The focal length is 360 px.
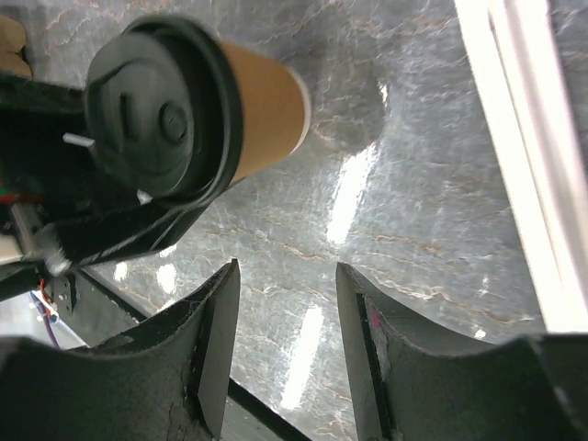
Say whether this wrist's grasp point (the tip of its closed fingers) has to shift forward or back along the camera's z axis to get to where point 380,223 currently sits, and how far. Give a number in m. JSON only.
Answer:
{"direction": "forward", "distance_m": 0.074}

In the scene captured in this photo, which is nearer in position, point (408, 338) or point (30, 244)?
point (408, 338)

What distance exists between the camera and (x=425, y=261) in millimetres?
213

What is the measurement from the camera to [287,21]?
8.69 inches

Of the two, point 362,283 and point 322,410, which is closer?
point 362,283

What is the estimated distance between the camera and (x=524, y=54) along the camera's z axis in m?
0.16

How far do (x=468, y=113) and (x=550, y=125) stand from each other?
0.04 metres

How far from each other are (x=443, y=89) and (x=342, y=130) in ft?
0.20

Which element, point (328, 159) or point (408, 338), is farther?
point (328, 159)

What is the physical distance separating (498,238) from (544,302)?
3.9cm

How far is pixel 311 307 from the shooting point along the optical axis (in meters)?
0.27

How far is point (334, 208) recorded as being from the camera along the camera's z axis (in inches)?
9.36

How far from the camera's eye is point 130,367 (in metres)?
0.05

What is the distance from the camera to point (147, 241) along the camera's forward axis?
0.22 metres

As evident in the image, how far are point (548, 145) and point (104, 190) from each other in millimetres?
242

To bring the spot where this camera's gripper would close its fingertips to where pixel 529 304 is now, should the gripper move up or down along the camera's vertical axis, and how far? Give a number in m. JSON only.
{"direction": "down", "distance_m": 0.023}

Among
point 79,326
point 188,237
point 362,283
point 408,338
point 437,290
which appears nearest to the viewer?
point 408,338

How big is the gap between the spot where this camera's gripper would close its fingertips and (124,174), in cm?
9.6

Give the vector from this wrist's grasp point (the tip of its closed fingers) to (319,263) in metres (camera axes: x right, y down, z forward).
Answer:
(0.021, 0.009, 0.107)

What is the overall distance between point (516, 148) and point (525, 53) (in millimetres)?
42

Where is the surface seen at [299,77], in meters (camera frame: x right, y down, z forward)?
(0.004, -0.090, 0.226)

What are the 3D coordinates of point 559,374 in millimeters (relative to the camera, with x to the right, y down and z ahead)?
(24, 14, 32)

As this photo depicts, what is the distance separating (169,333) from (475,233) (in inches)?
6.78

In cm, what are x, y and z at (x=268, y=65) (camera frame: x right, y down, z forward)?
(-1.2, -8.0, 18.5)

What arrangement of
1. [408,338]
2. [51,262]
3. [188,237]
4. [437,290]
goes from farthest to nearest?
[188,237] > [437,290] > [51,262] > [408,338]

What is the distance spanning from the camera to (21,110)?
174mm

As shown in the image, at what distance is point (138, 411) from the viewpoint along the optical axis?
0.185 ft
